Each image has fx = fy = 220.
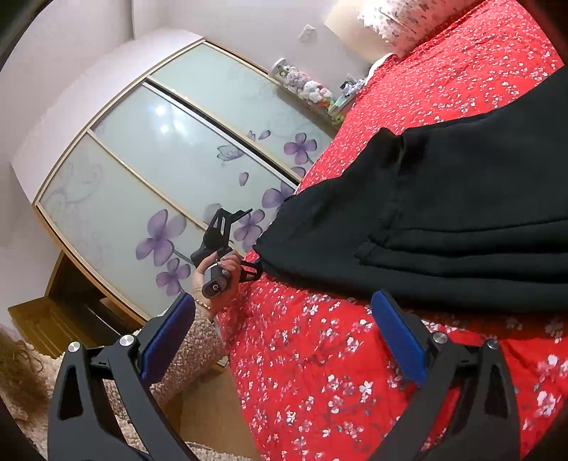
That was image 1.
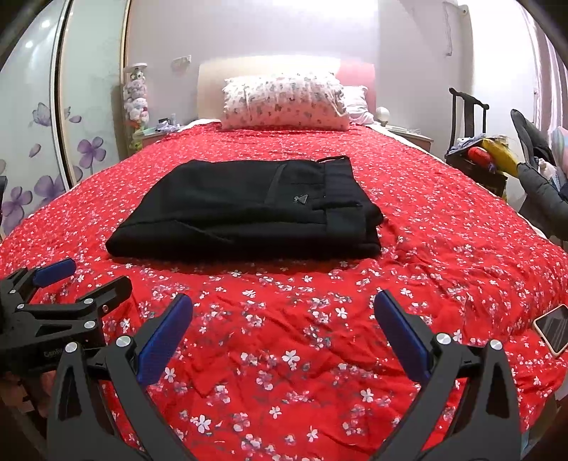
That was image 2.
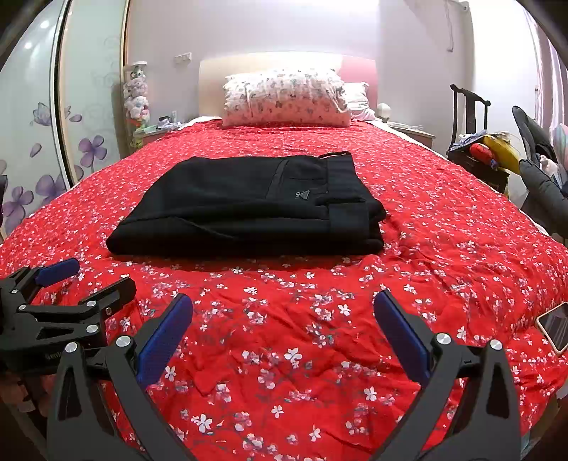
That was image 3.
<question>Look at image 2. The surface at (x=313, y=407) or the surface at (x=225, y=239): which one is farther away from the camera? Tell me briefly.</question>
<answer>I think the surface at (x=225, y=239).</answer>
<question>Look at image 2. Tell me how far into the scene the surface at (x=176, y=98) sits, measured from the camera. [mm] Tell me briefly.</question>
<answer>It's roughly 1551 mm from the lens.</answer>
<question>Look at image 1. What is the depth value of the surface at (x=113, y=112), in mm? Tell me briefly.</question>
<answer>Depth: 1304 mm.</answer>
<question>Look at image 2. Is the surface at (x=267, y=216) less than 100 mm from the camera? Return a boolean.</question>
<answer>False</answer>
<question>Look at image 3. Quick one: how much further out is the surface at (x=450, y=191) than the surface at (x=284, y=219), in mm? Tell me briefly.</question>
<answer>Close to 174 mm.</answer>
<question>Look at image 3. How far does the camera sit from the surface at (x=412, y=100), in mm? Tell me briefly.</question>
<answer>It's 1475 mm away.</answer>
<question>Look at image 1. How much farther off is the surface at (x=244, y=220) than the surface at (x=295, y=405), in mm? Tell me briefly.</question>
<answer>My estimate is 1533 mm.</answer>
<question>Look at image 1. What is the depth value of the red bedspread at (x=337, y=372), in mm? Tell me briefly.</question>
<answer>The camera is 119 mm from the red bedspread at (x=337, y=372).</answer>
